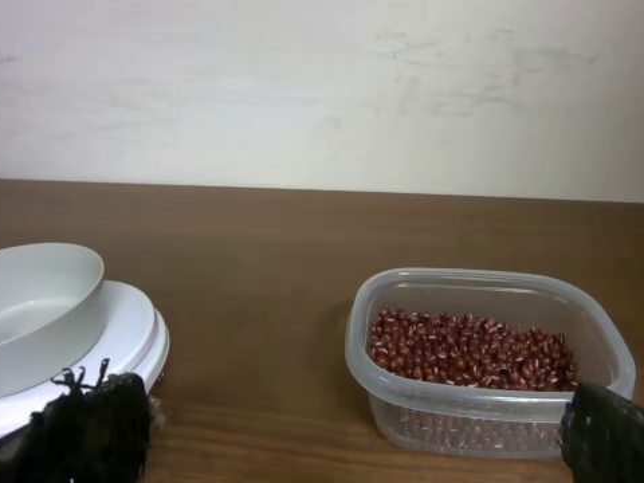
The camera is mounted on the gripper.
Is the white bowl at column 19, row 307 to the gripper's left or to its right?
left
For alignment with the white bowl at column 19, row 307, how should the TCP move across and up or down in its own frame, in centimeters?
left: 25.8, down: 10.8
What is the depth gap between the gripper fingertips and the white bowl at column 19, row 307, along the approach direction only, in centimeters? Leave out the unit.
19.9
